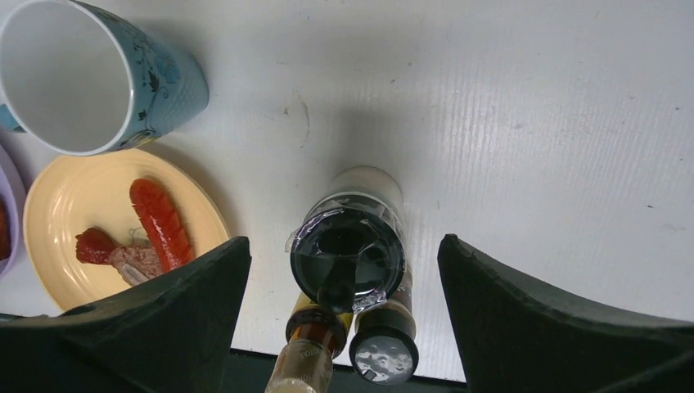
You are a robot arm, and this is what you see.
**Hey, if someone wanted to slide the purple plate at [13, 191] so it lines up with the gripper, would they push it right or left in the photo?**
right

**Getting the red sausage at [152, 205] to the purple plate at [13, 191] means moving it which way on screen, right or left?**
left

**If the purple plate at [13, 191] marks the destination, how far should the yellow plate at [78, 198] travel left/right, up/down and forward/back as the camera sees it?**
47 millimeters left, then 6 millimeters up, then 11 millimeters back

